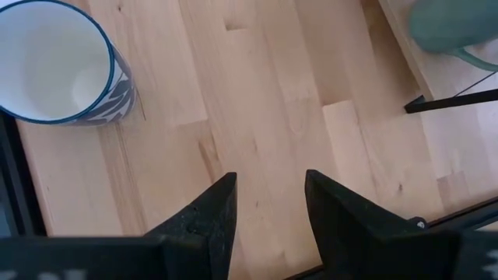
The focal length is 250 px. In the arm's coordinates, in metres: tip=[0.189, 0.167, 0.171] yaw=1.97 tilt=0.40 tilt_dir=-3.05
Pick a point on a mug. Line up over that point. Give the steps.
Mug: pixel (68, 85)
Spot straight below the gripper: (236, 160)
Offset right in the image ≈ -0.182 m
Offset up in the image ≈ 0.081 m
Image right, in the arm's axes = (cos(yaw), sin(yaw)) = (cos(1.97), sin(1.97)) = (-0.389, 0.921)
Image up, in the arm's axes = (-sin(yaw), cos(yaw)) = (-0.921, -0.389)
Move = offset right * image right + offset up * image up = -0.182 * (-0.389, 0.921) + 0.081 * (-0.921, -0.389) = (-0.004, -0.199) m
Target = tip + move = (0.189, 0.167) + (-0.004, -0.199) = (0.185, -0.032) m
Length of the move = sqrt((-0.004)^2 + (-0.199)^2) = 0.199 m
Lined up to begin with (within 0.02 m)? 0.199 >= 0.02, so no
